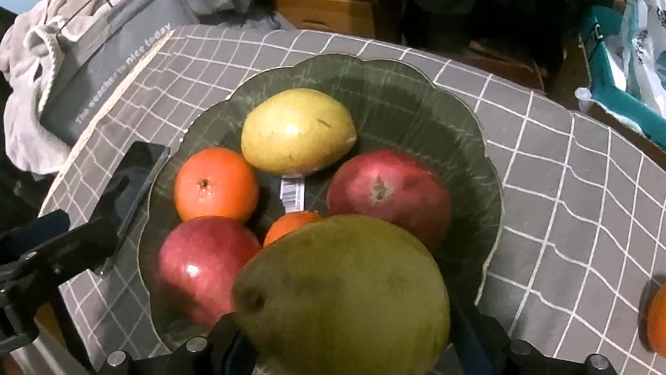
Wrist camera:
Would you mind estimating how wide the yellow fruit near (299, 130) is?
Approx. 7.8 cm
Is the dark apple near (203, 253) nearer the camera than the large orange near (217, 181), or is it the reverse?
The dark apple
